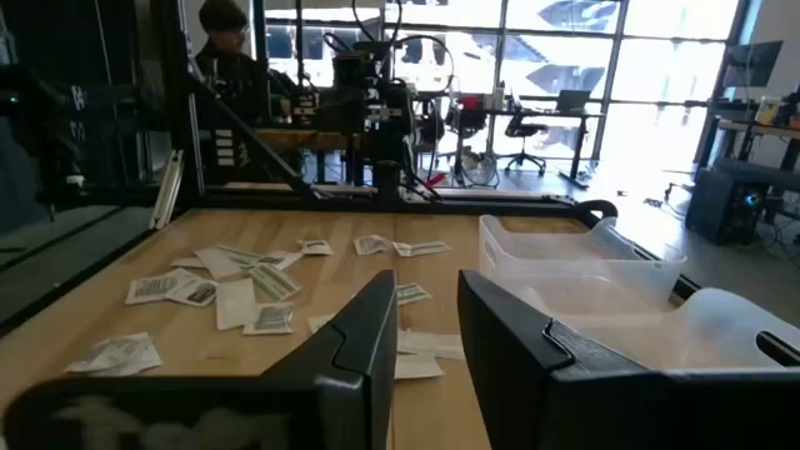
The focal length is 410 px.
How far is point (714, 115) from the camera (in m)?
3.284
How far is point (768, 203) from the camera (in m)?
2.869
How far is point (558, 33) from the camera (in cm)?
391.3
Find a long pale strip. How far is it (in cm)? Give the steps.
Pixel: (238, 308)
Edges: (216, 308), (255, 301)
Size in the image = √((255 − 216)² + (308 − 301)²) = 40 px
True size ≈ 4.0 cm
Depth = focal length × true size / size in the image = 410 × 4.0 / 40 = 41.0 cm
